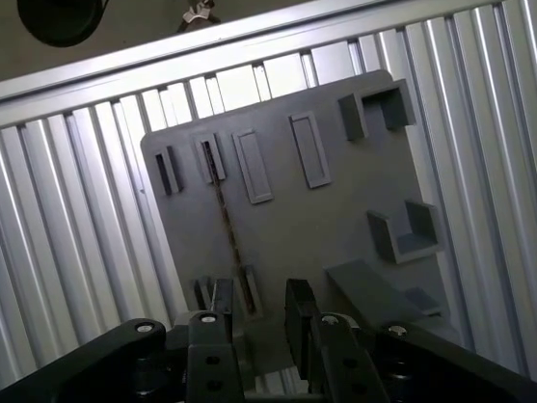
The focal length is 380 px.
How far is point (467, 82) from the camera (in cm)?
30.5
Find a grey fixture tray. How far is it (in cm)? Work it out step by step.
Pixel: (315, 169)
Edges: (174, 262), (419, 193)
Size in the image = sqrt((419 - 174)**2 + (262 - 193)**2) = 255 px
Actual size ~ 20.4 cm
Depth = focal length * actual size / size in the image = 380 * 20.4 / 255 = 30.4 cm
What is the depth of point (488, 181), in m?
0.310
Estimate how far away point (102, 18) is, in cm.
107.5
